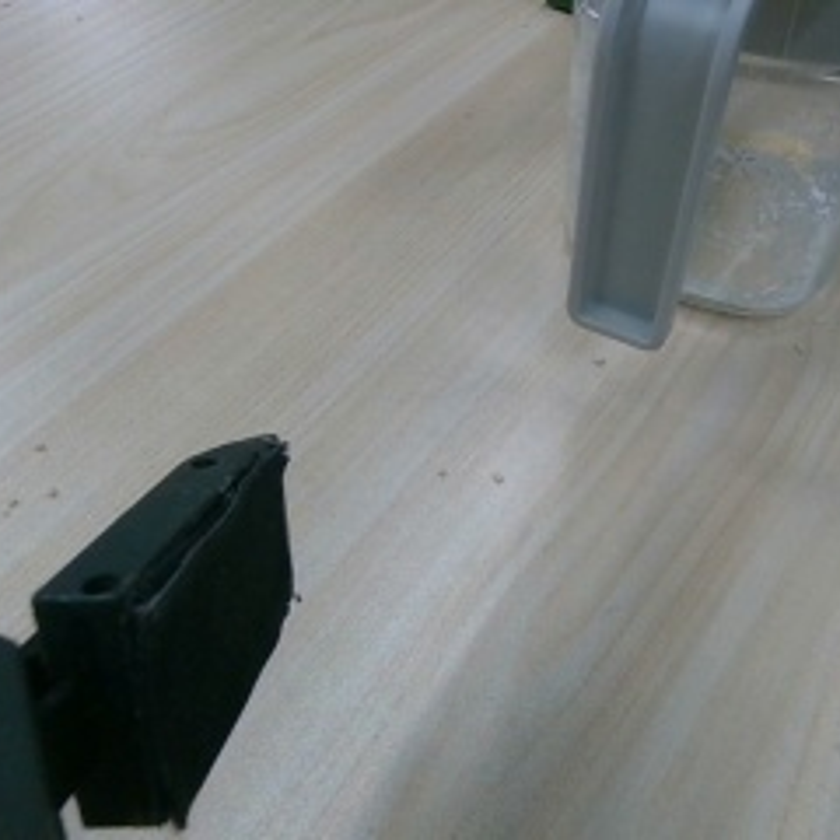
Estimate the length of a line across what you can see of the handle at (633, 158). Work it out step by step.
True size ≈ 2.0 cm
Edges: (585, 146), (700, 175)
Apparent size = √((700 - 585)² + (175 - 146)²) = 119 px
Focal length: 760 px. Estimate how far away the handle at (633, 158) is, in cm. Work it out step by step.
Depth = focal length · true size / apparent size = 760 · 2.0 / 119 = 12.8 cm
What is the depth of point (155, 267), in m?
0.204
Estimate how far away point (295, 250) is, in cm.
20.9
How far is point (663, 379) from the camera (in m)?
0.184
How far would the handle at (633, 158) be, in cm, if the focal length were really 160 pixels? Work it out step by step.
Depth = focal length · true size / apparent size = 160 · 2.0 / 119 = 2.7 cm
